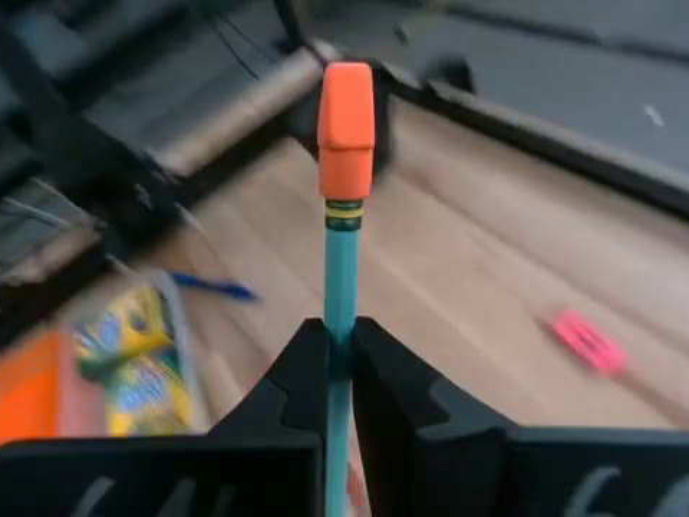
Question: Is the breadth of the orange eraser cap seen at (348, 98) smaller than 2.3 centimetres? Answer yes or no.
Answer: Yes.

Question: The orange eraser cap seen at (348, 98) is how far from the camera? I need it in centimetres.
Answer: 8.8

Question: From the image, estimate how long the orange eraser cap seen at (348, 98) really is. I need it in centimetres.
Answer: 2.6

